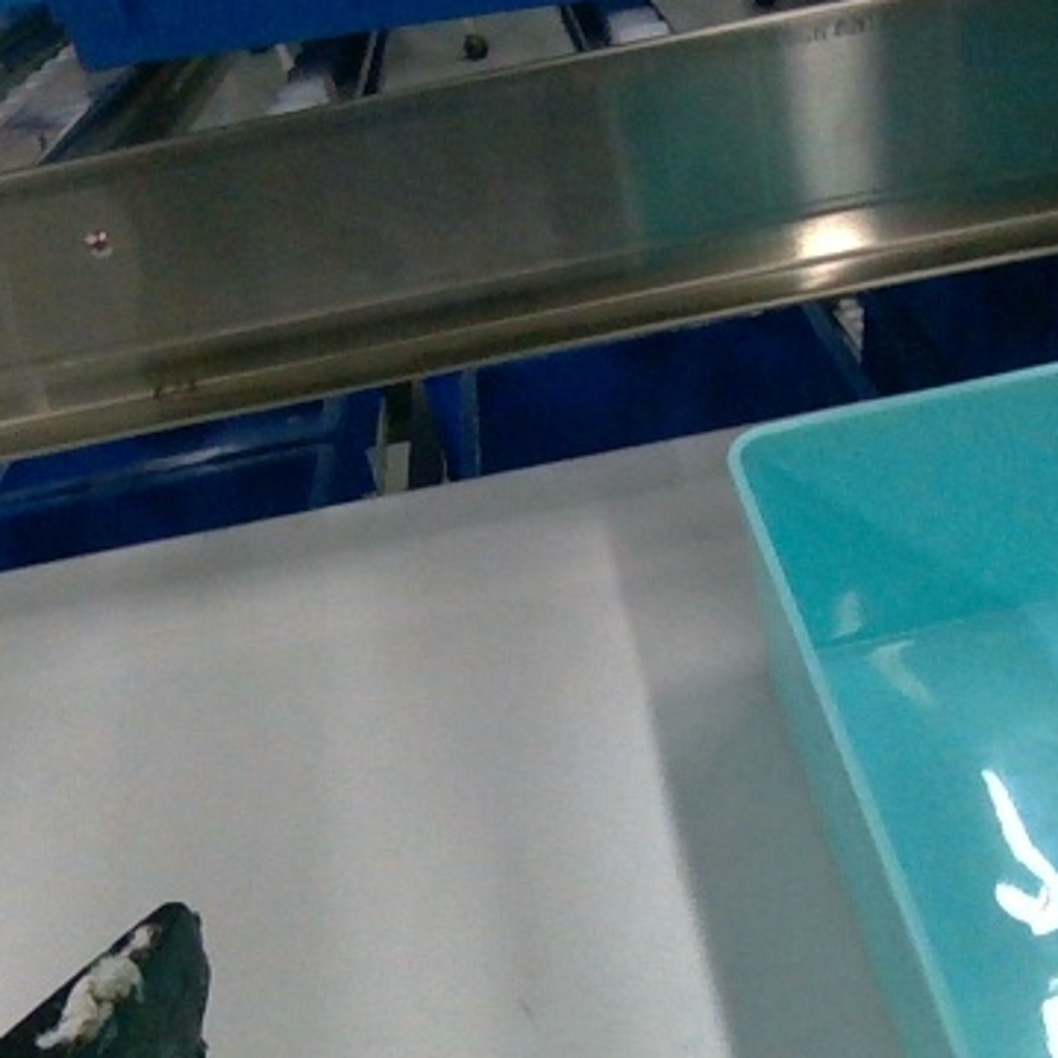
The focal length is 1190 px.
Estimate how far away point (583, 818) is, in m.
0.400
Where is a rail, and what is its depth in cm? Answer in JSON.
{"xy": [515, 236], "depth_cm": 42.3}
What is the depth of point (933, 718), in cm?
40.2
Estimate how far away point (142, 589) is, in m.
0.527
